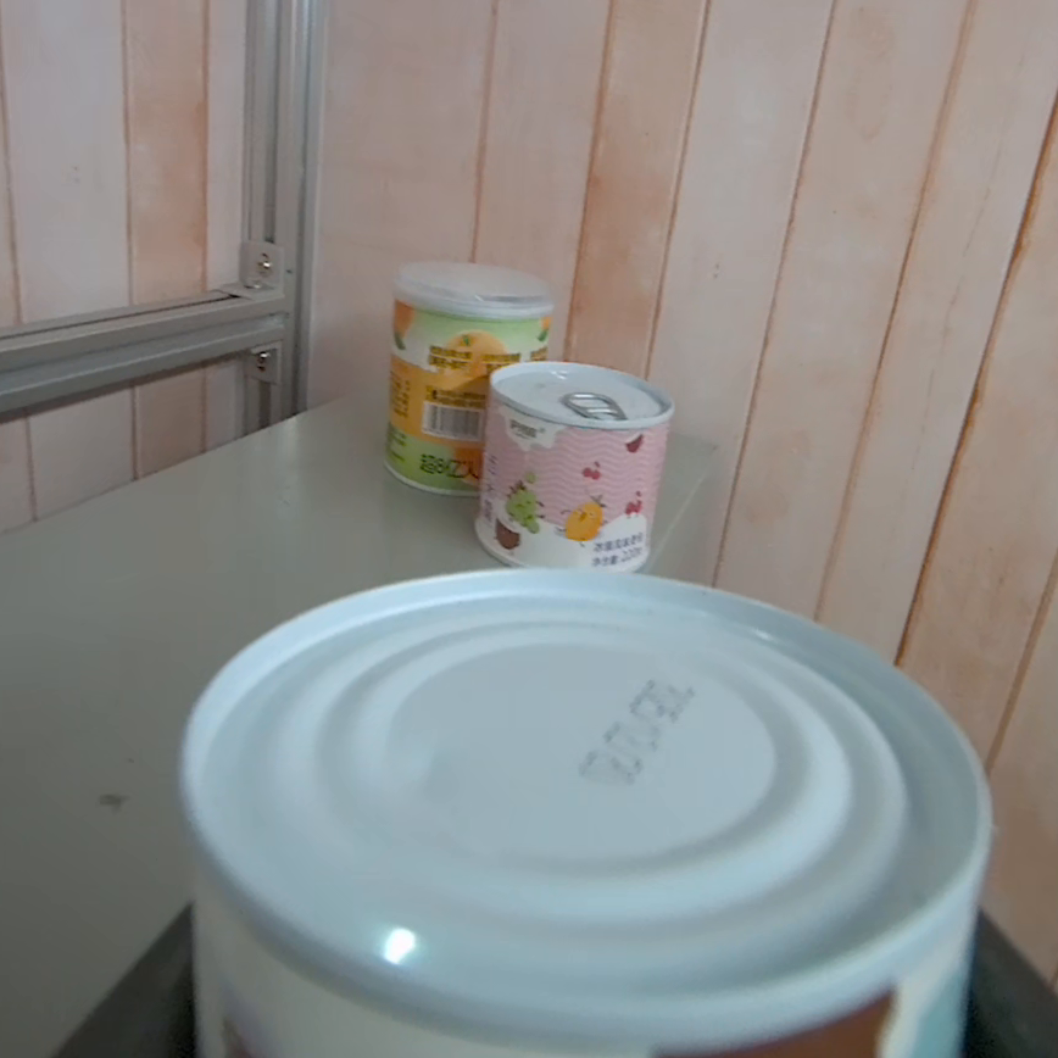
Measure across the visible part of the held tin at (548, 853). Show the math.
True size ≈ 6.3 cm
Opposite edges: (195, 853), (989, 853)
Apparent size = 989 − 195 = 794 px
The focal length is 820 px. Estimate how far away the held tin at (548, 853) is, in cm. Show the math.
Distance = focal length × true size ÷ apparent size = 820 × 6.3 ÷ 794 = 6.5 cm
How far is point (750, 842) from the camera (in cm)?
6.8
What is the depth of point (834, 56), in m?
0.446
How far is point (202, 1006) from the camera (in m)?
0.066
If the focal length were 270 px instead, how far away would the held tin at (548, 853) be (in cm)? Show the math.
Distance = focal length × true size ÷ apparent size = 270 × 6.3 ÷ 794 = 2.1 cm
